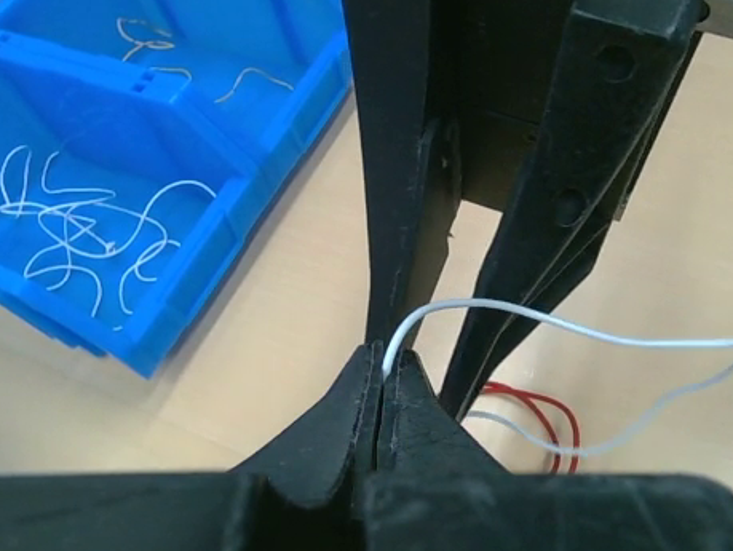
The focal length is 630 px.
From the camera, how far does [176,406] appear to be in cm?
40.7

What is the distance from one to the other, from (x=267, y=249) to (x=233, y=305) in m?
0.048

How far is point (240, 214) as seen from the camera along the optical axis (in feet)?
1.391

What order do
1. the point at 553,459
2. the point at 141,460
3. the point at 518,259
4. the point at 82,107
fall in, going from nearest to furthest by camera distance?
the point at 518,259, the point at 553,459, the point at 141,460, the point at 82,107

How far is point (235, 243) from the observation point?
16.91 inches

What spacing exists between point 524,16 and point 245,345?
330mm

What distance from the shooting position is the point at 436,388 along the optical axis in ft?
1.243

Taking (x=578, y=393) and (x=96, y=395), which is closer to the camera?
(x=578, y=393)

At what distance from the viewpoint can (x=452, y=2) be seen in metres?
0.129

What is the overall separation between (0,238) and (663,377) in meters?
0.491

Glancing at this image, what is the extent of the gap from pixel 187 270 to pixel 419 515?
38.1 centimetres

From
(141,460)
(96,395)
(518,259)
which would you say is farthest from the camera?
(96,395)

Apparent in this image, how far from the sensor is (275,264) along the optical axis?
0.448m

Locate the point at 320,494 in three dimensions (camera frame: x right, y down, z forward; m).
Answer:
(-0.005, 0.023, 0.065)

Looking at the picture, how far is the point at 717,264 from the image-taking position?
15.06 inches

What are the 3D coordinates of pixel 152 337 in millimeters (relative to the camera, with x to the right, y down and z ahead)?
(-128, 37, 383)

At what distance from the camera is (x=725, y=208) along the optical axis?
1.318 feet

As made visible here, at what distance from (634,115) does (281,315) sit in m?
0.334

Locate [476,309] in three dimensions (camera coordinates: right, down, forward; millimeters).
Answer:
(28, 8, 154)

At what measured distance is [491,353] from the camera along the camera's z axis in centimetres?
16.2

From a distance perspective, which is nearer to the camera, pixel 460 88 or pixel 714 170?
pixel 460 88
